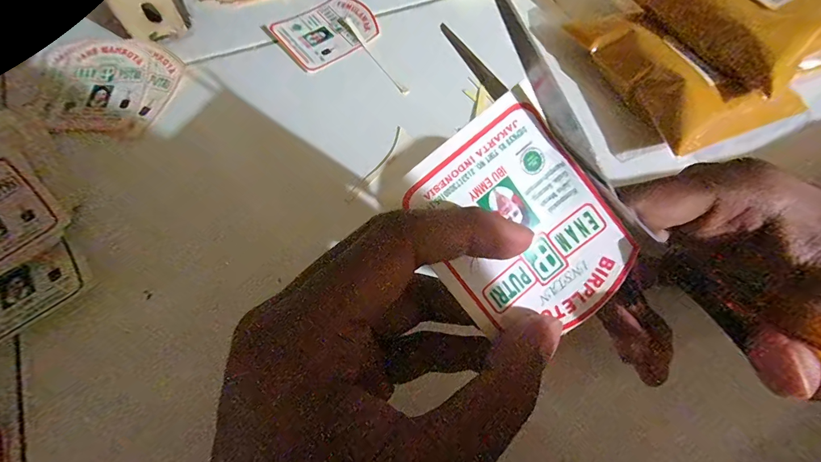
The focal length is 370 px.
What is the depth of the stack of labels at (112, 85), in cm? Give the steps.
Opposite edges: (40, 67), (185, 67)
Physical size: about 9.3 cm
Size in pixels = 185 - 40 = 145 px
Depth = focal length * physical size / size in pixels = 370 * 9.3 / 145 = 23.7 cm
